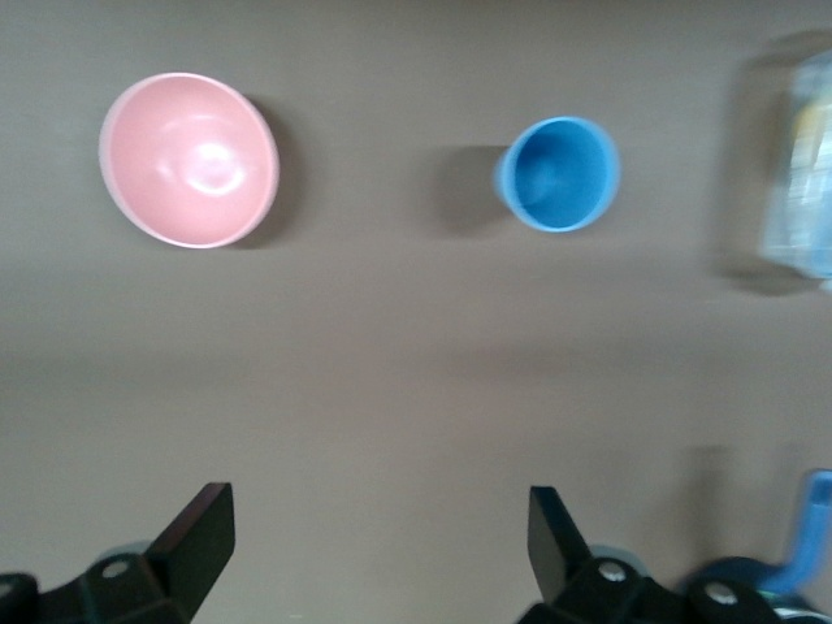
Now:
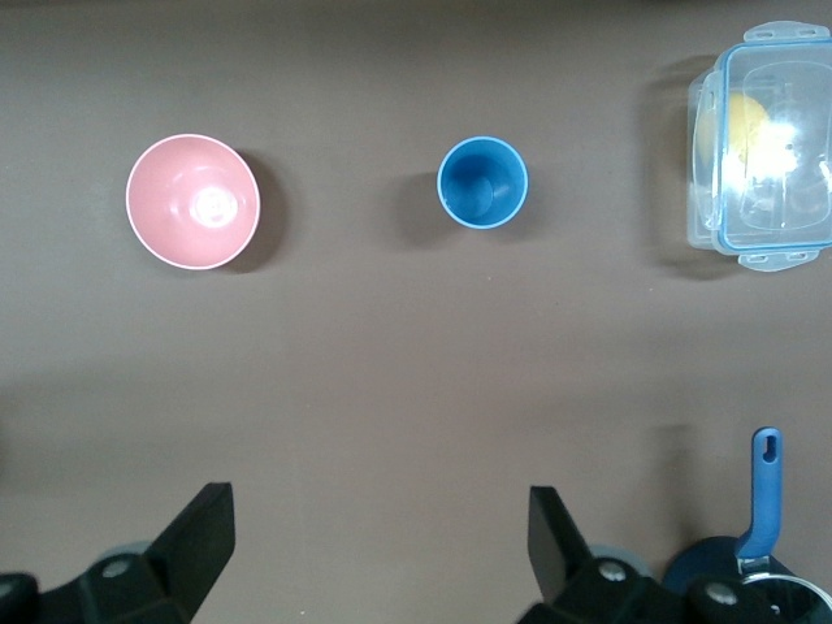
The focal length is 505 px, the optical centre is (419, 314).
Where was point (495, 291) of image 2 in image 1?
[541, 292]
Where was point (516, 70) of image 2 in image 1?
[598, 27]
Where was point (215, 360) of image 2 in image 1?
[208, 349]
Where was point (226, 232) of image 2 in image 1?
[229, 202]
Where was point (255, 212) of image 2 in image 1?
[266, 181]
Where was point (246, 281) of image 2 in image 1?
[249, 260]
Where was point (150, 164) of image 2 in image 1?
[134, 108]
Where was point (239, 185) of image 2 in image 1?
[248, 143]
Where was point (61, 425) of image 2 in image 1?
[20, 412]
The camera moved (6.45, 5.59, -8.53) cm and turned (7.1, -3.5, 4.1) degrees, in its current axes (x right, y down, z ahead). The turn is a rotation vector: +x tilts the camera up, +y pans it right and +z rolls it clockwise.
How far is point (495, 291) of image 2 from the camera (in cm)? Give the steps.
Match in image 1: (541, 292)
Lens distortion: small
Without the rotation = (541, 292) rotated by (-7.1, 3.5, -4.1) degrees = (575, 345)
Shift in x = 575 − 495 = 80 px
Pixels from centre = 575 − 419 = 156 px
Depth = (focal length × move right − pixels from centre × move ahead) ÷ shift = (505 × 6.45 − 156 × (-8.53)) ÷ 80 = (3257.25 − (-1330.68)) ÷ 80 = 4587.93 ÷ 80 = 57.3 cm
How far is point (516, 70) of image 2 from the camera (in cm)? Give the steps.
Match in image 1: (598, 27)
Lens distortion: small
Without the rotation = (598, 27) rotated by (-7.1, 3.5, -4.1) degrees = (603, 87)
Shift in x = 603 − 516 = 87 px
Pixels from centre = 603 − 419 = 184 px
Depth = (focal length × move right − pixels from centre × move ahead) ÷ shift = (505 × 6.45 − 184 × (-8.53)) ÷ 87 = (3257.25 − (-1569.52)) ÷ 87 = 4826.77 ÷ 87 = 55.5 cm
